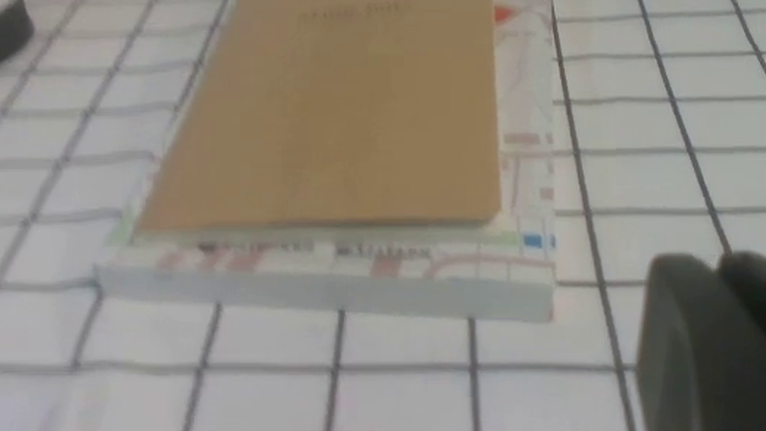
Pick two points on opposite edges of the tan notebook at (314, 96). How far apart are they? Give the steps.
Physical span ~ 14.0 cm
Opposite edges: (192, 102), (494, 89)
Apparent span = sqrt((494 - 192)**2 + (102 - 89)**2) = 302 px
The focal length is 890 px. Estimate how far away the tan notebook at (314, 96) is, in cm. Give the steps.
Distance = focal length * physical span / apparent span = 890 * 14.0 / 302 = 41.3 cm
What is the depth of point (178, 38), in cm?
51.3
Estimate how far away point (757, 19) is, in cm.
47.6
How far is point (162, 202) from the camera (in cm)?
36.1
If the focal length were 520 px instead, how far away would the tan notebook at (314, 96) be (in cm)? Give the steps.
Distance = focal length * physical span / apparent span = 520 * 14.0 / 302 = 24.1 cm
